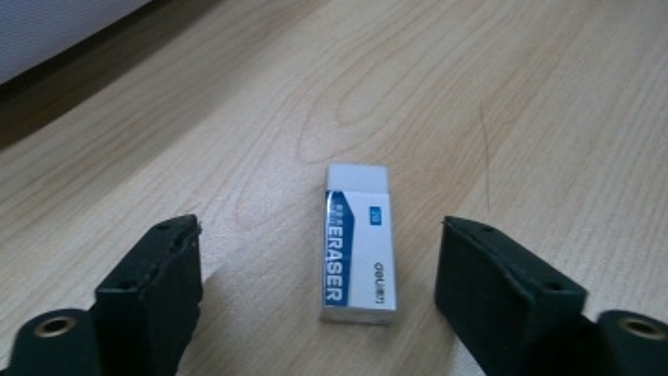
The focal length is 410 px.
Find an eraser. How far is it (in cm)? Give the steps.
Location: (358, 278)
Endpoints: (325, 242), (392, 244)
Span in the image = √((392 - 325)² + (244 - 242)²) = 67 px
Real span ≈ 1.7 cm
Depth = focal length × real span / span in the image = 410 × 1.7 / 67 = 10.4 cm
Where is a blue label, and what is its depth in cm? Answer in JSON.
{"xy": [339, 222], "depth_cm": 10.5}
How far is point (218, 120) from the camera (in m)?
0.14
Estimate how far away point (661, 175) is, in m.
0.13
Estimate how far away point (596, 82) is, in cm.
14.9
